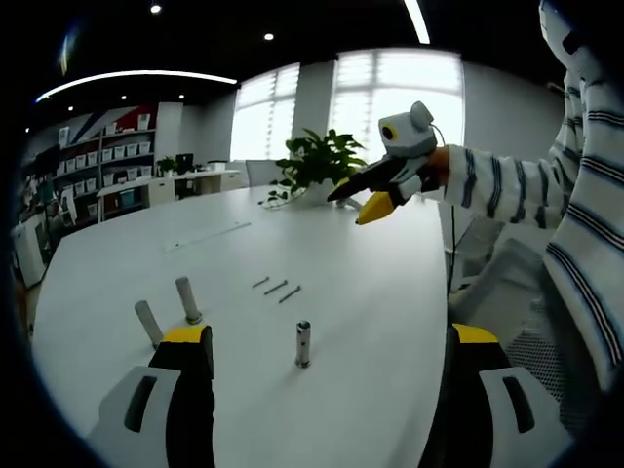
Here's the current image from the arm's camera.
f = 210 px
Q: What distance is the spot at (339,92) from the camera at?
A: 7.6 feet
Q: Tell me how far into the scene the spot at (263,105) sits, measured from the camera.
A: 10.2 feet
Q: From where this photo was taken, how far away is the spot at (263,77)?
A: 9.6 feet
